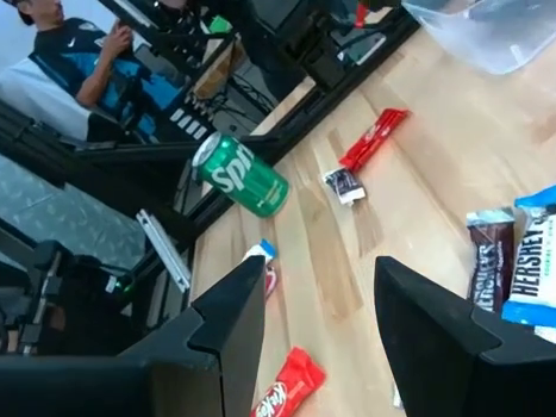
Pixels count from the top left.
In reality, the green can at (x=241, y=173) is 2.4 inches wide.
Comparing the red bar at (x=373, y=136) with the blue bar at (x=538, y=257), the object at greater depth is the red bar.
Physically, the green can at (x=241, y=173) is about 5.2 inches in length.
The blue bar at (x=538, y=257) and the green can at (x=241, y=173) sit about 13.2 inches from each other.
